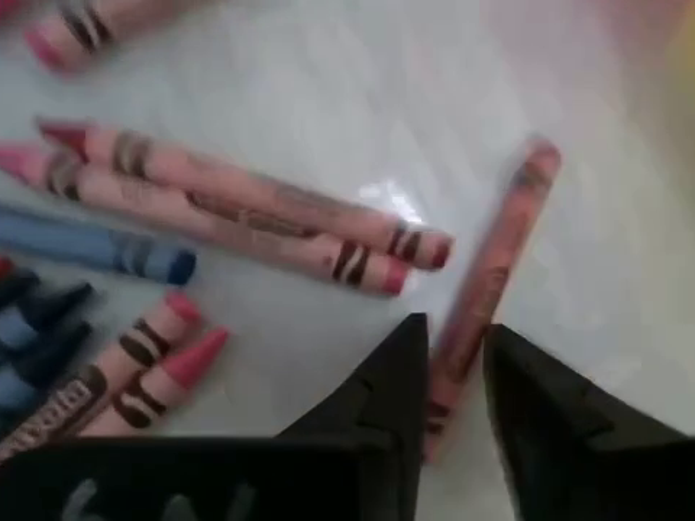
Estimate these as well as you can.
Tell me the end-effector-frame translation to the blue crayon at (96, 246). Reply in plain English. I'd say 7.6 cm left, 2.5 cm up and 0.5 cm back.
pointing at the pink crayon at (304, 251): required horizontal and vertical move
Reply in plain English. Move the gripper 3.4 cm left and 2.2 cm up.
